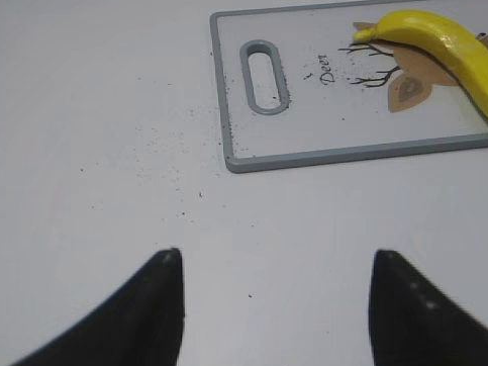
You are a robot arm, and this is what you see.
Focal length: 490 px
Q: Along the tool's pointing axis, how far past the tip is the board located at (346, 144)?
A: 0.314 metres
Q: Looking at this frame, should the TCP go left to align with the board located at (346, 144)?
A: Nope
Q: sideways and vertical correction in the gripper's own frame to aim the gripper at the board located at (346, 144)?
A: Right by 0.066 metres, down by 0.072 metres
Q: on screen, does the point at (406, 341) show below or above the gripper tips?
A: Below
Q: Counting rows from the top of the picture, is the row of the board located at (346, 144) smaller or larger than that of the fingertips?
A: Smaller
